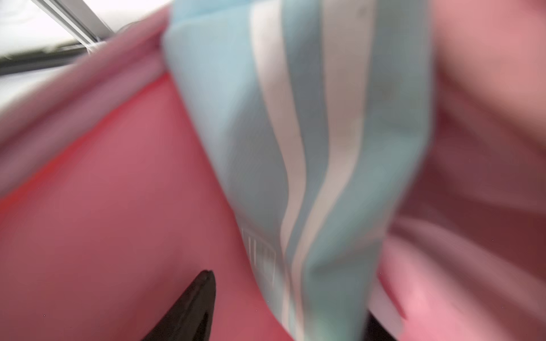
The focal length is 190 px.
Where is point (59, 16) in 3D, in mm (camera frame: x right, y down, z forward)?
(-474, -327, 433)

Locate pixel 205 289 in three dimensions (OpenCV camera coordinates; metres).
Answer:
(-0.026, 0.047, 0.080)

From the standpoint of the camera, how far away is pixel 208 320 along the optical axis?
3.29 inches

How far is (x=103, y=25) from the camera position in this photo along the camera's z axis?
20.89 inches

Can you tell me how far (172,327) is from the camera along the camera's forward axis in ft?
0.194

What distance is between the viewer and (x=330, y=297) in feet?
0.262

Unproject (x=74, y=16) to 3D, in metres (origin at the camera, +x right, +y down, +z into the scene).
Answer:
(-0.475, -0.354, 0.468)

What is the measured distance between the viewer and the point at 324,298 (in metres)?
0.081

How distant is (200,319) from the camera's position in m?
0.075

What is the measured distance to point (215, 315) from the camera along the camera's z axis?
11.3 cm

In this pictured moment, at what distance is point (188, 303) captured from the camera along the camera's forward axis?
69 millimetres

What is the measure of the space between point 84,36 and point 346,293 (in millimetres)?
766

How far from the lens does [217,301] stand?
113 millimetres
